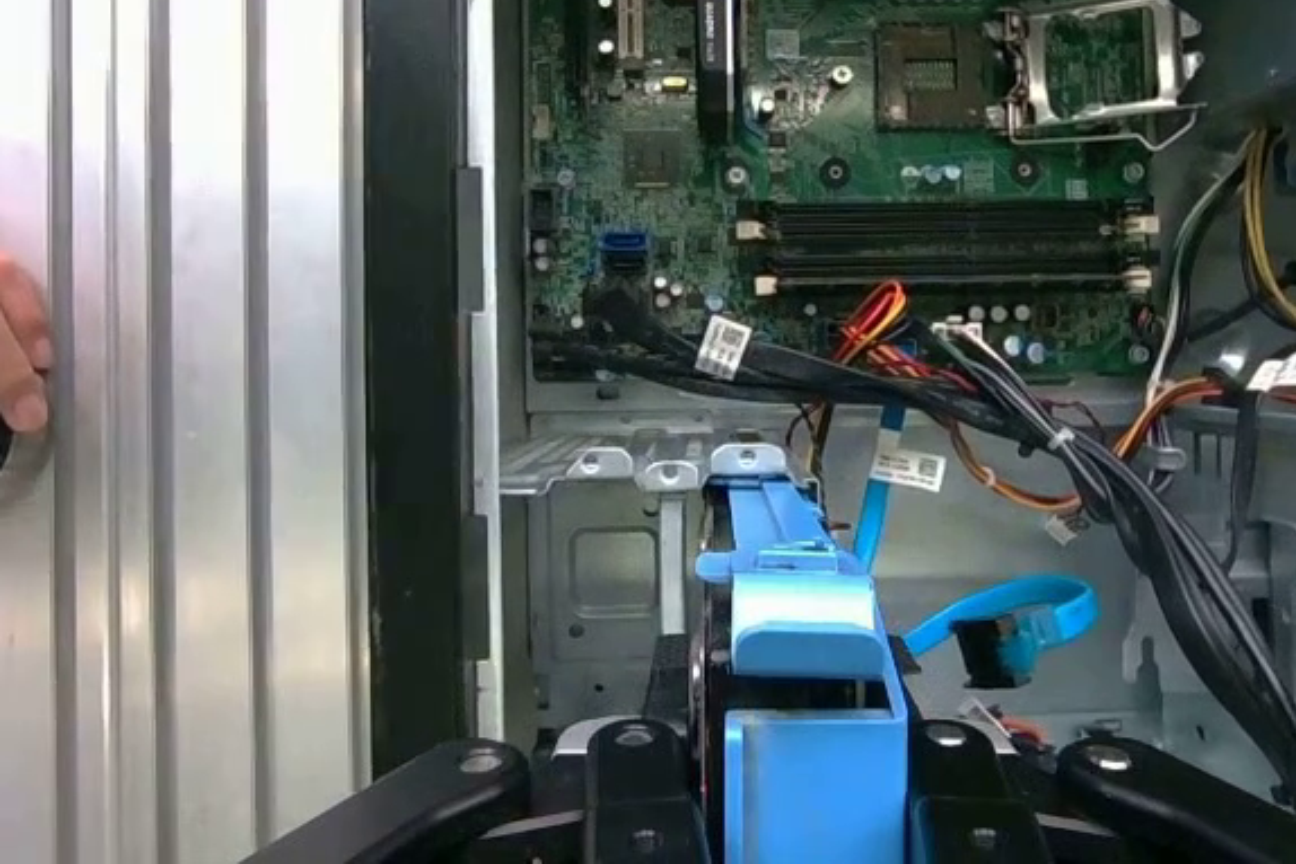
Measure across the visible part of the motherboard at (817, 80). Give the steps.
Actual size ≈ 24.7 cm
Opposite edges: (529, 80), (1186, 80)
Size in pixels = 1186 − 529 = 657 px
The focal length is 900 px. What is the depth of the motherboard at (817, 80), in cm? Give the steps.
Depth = focal length × actual size ÷ size in pixels = 900 × 24.7 ÷ 657 = 33.8 cm
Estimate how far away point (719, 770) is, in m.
0.107
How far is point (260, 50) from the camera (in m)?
0.367
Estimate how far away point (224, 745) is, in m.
0.361
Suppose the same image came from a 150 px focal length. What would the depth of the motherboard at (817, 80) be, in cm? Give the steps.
Depth = focal length × actual size ÷ size in pixels = 150 × 24.7 ÷ 657 = 5.6 cm
